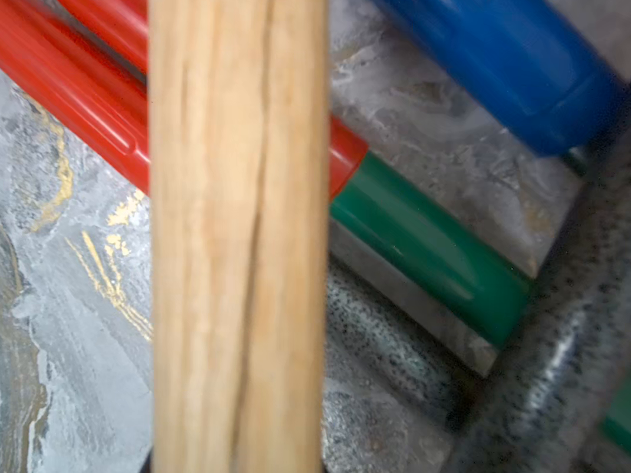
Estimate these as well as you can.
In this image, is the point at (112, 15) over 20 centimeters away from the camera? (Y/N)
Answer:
N
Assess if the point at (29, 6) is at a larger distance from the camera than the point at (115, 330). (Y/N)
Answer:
N
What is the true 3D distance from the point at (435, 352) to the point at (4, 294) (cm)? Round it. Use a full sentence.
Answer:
Measured in 3D, the distance from the point at (435, 352) to the point at (4, 294) is 17 centimeters.
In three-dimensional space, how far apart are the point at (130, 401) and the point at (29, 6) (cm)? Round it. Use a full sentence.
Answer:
In the real scene, the point at (130, 401) and the point at (29, 6) are separated by 14 centimeters, point to point.
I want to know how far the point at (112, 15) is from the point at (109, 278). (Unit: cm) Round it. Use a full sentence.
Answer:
The direct distance between the point at (112, 15) and the point at (109, 278) works out to 9 centimeters.
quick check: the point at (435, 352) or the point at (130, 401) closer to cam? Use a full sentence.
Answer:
In the comparison between the point at (435, 352) and the point at (130, 401), the closer to the camera is the point at (435, 352).
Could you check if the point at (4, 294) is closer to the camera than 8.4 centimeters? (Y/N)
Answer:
N
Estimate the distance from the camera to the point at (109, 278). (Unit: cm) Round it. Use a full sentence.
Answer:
The distance between the lens and the point at (109, 278) is 15 centimeters.
